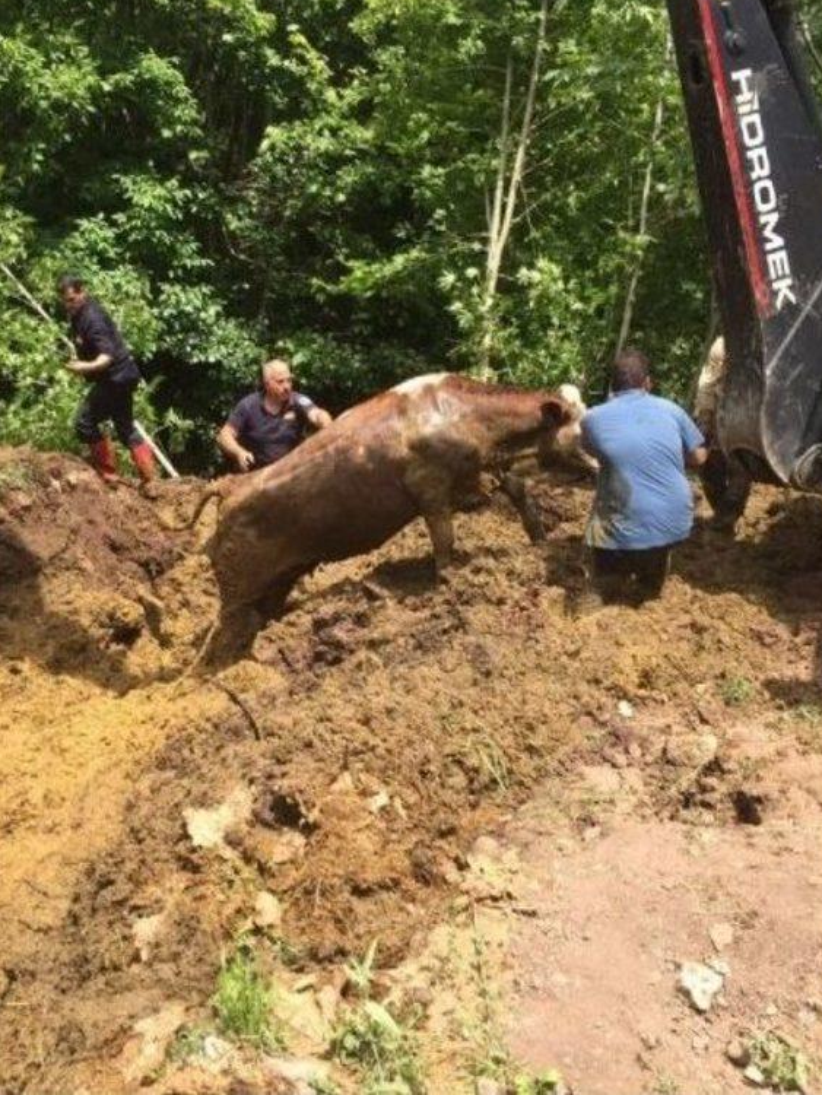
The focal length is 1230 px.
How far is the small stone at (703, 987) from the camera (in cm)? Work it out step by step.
Opposite edges: (700, 962), (700, 1013)
True size ~ 17.2 cm
Size in pixels = 1013 - 962 = 51 px
Distance = focal length * true size / size in pixels = 1230 * 17.2 / 51 = 414.8 cm
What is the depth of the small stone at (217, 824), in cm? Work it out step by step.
Opposite edges: (181, 816), (251, 816)
True size ~ 29.2 cm
Size in pixels = 251 - 181 = 70 px
Distance = focal length * true size / size in pixels = 1230 * 29.2 / 70 = 513.1 cm
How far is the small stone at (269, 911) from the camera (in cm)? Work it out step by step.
Opposite edges: (267, 891), (267, 931)
True size ~ 15.1 cm
Size in pixels = 931 - 891 = 40 px
Distance = focal length * true size / size in pixels = 1230 * 15.1 / 40 = 464.3 cm
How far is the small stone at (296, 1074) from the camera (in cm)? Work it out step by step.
Opposite edges: (265, 1072), (328, 1072)
True size ~ 19.6 cm
Size in pixels = 328 - 265 = 63 px
Distance = focal length * true size / size in pixels = 1230 * 19.6 / 63 = 382.7 cm
